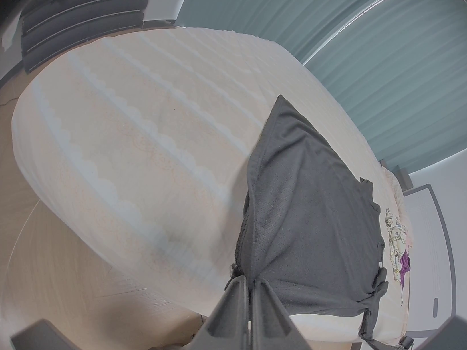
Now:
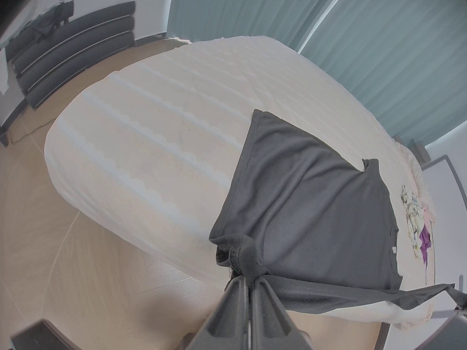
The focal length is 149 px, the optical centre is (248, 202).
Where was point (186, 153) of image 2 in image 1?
[163, 136]
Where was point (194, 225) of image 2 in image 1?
[159, 238]
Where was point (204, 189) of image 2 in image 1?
[179, 188]
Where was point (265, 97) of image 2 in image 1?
[268, 94]
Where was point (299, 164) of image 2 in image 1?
[300, 174]
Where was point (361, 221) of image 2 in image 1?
[354, 244]
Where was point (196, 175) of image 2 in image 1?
[171, 167]
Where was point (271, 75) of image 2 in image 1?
[276, 76]
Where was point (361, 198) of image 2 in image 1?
[355, 219]
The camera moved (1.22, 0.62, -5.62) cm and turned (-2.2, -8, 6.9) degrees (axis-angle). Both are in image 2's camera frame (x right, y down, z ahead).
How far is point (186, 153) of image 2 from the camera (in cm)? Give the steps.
Match in image 1: (163, 136)
Lens distortion: too large to triangulate
Depth by eye ≈ 20.8 cm
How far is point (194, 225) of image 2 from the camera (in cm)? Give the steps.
Match in image 1: (159, 238)
Lens distortion: too large to triangulate
Depth by eye ≈ 18.4 cm
